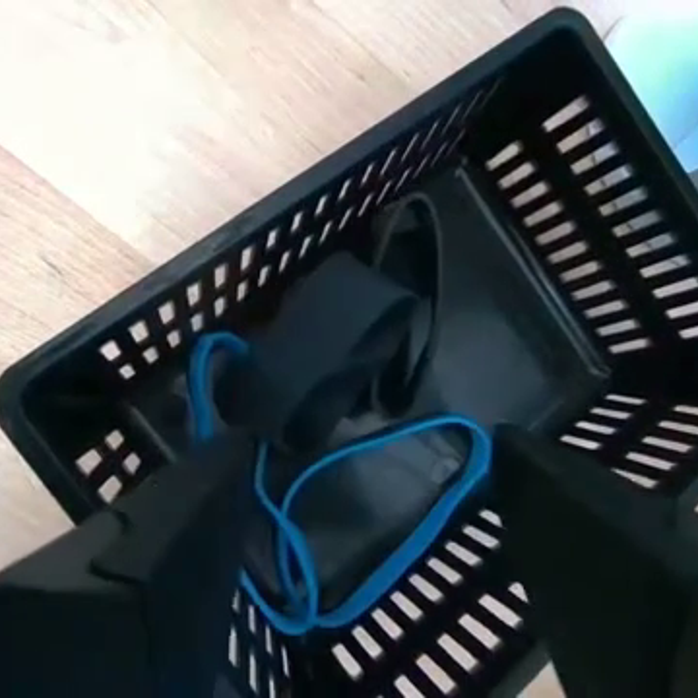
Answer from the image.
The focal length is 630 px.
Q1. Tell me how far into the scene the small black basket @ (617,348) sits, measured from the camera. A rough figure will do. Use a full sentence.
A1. The camera sees the small black basket @ (617,348) at a depth of 194 mm.

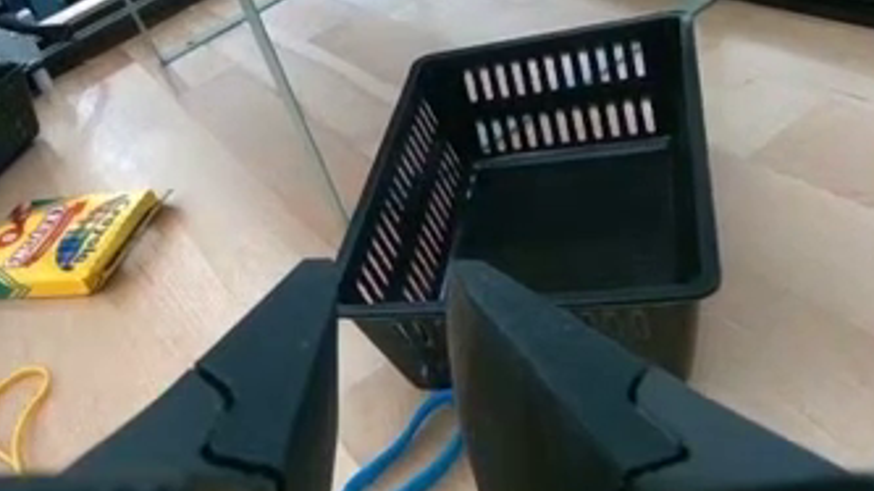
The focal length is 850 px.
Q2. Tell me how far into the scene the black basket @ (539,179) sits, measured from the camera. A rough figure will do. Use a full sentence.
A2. The camera sees the black basket @ (539,179) at a depth of 358 mm.

